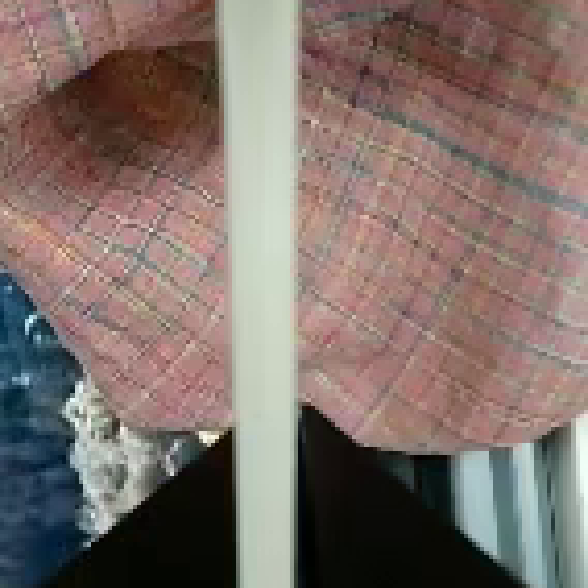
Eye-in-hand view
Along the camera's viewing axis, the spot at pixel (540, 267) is 32 centimeters out.
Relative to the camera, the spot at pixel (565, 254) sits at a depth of 32 centimeters.
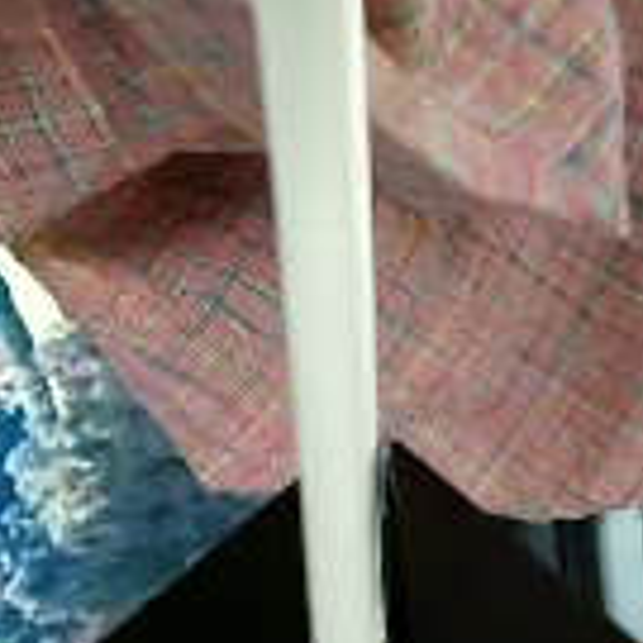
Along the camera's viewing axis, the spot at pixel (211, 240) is 29 centimeters out.
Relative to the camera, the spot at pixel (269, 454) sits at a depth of 30 centimeters.
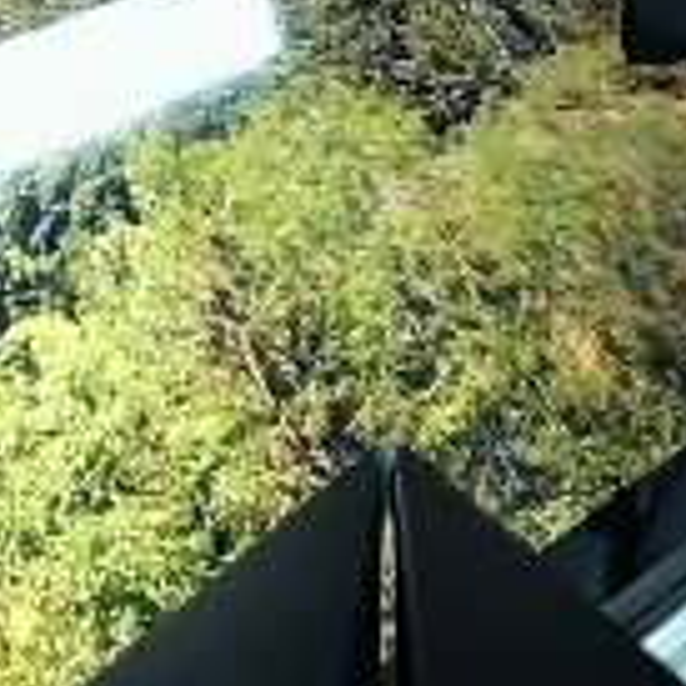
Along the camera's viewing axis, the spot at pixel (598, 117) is 64 centimeters out.
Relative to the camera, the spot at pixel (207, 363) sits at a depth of 54 centimeters.
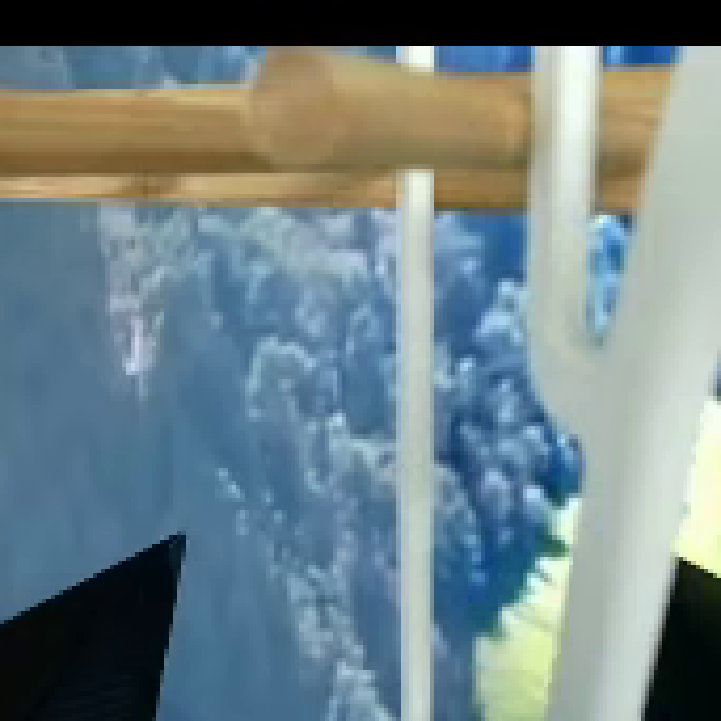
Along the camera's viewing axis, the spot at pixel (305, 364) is 20 centimeters out.
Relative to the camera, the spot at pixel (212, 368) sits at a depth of 21 centimeters.
